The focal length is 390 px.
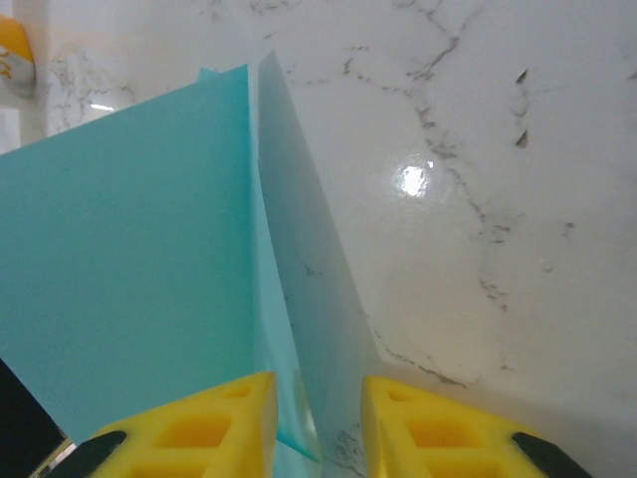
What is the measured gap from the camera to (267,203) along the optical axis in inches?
4.54

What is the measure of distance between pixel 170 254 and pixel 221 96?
4.7 centimetres

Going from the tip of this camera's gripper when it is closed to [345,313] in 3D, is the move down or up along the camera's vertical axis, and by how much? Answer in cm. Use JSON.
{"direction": "up", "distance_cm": 1.8}

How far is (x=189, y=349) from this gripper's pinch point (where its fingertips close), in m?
0.046

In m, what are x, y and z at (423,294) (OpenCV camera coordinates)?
(0.022, 0.011, 0.083)

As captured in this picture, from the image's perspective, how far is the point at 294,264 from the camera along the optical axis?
11.0 centimetres

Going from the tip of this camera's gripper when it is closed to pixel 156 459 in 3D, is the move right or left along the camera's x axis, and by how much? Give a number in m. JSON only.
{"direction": "left", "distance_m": 0.025}

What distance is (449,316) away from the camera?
0.261ft

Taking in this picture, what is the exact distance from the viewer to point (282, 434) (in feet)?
0.405

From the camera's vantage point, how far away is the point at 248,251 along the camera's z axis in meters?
0.121

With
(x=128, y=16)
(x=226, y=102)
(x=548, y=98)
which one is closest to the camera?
(x=548, y=98)

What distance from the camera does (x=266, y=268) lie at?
119 mm

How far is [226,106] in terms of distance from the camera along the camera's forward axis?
0.111 meters

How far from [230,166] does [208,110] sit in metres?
0.017

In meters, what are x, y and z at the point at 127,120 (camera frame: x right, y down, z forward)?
(-0.049, -0.031, 0.100)

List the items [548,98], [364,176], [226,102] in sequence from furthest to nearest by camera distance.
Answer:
1. [226,102]
2. [364,176]
3. [548,98]

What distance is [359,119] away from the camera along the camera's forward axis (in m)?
0.089

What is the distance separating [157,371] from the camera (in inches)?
4.46

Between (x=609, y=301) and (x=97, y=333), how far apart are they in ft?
0.375

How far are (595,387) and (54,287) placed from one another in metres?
0.117

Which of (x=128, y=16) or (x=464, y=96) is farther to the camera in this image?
(x=128, y=16)

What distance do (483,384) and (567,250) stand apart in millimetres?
31

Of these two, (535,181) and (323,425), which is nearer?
(535,181)

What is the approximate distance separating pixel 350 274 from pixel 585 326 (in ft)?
0.161

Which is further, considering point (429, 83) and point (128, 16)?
point (128, 16)

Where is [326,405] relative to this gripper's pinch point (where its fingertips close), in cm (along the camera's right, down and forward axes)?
(0.2, 0.9, 1.5)

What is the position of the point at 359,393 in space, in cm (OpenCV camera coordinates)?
(1.1, 3.8, 9.9)
